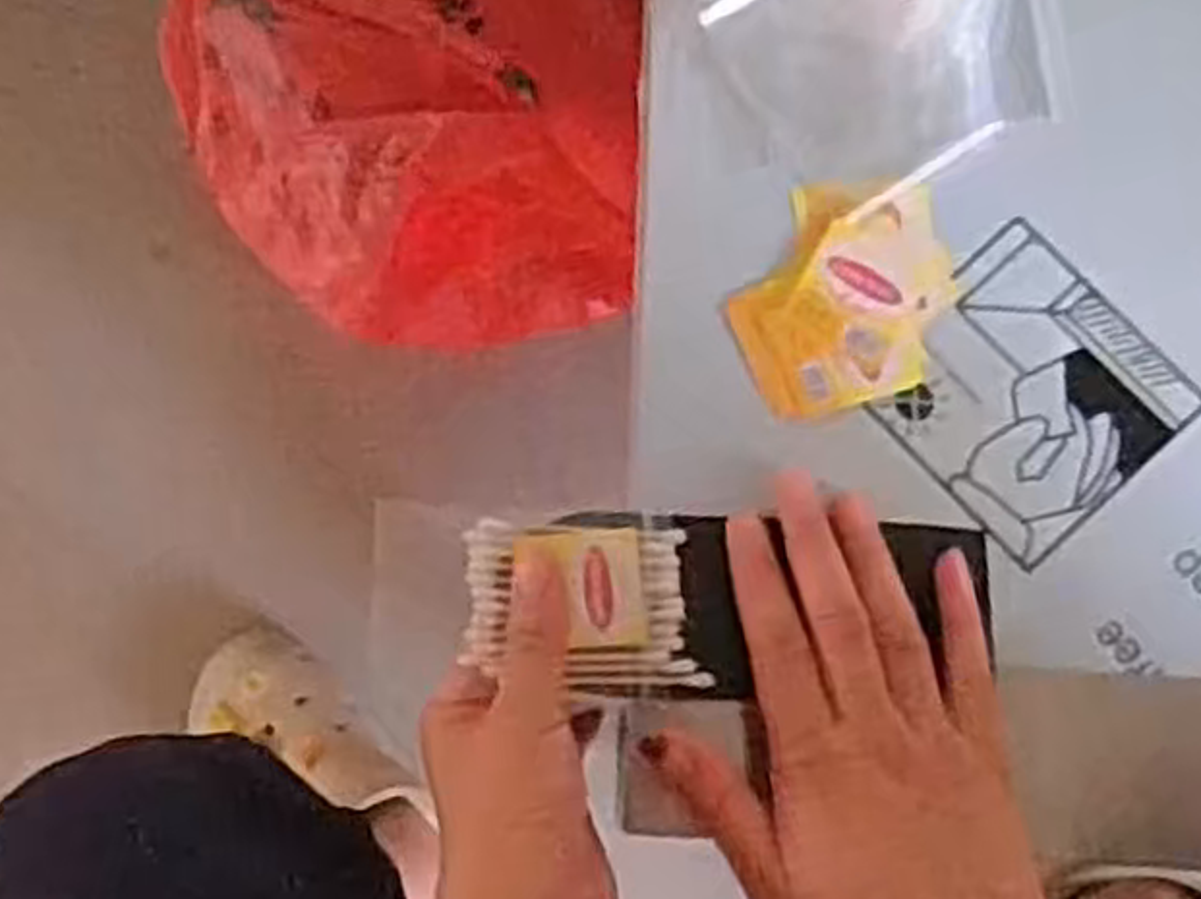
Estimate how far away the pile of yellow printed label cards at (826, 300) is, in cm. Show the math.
Edges: (825, 183), (825, 416)
Physical span ≈ 8.2 cm
Apparent span = 416 - 183 = 233 px
Focal length ≈ 1370 px
Depth = focal length · physical span / apparent span = 1370 · 8.2 / 233 = 48.2 cm
